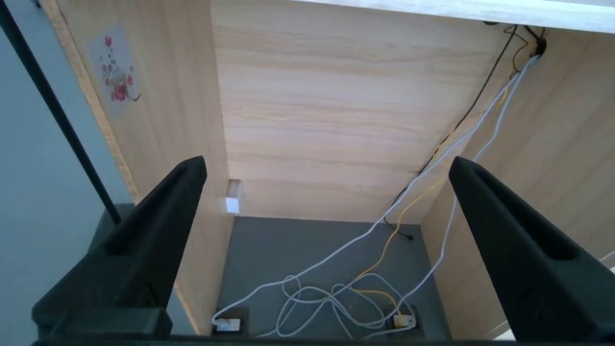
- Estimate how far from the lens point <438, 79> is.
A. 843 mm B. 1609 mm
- A
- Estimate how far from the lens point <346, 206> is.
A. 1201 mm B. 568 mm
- A
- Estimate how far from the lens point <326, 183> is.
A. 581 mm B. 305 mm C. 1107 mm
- C
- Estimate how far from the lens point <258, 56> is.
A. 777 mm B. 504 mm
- A
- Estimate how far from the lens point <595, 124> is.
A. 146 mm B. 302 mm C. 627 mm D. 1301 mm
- C
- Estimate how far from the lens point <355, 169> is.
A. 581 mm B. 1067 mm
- B
